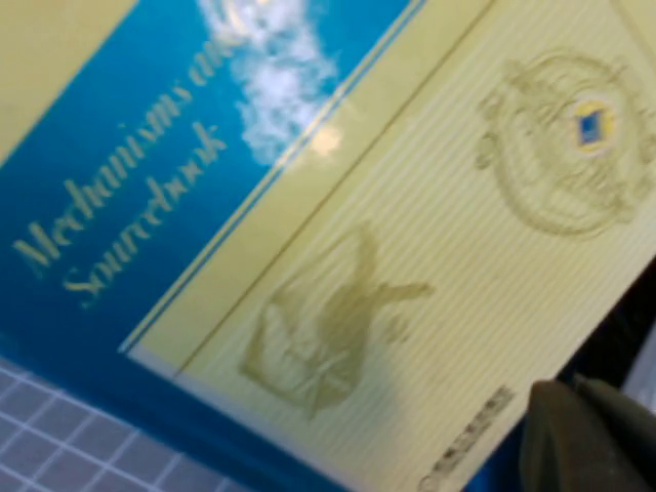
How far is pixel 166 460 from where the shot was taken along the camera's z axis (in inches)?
18.43

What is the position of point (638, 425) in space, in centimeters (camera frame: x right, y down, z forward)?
(4.8, 2.5, 9.6)

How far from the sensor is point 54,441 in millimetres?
490

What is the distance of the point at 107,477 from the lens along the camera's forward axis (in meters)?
0.462

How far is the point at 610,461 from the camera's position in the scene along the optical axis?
0.280 ft

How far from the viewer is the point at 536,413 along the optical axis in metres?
0.110

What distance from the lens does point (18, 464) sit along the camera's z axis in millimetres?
476

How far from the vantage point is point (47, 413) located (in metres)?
0.511

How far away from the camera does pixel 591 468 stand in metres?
0.084

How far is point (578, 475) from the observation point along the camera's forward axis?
0.270 ft

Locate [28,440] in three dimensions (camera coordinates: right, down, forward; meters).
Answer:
(-0.234, 0.142, 0.492)

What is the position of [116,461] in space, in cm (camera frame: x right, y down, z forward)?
(-15.8, 15.2, 47.1)
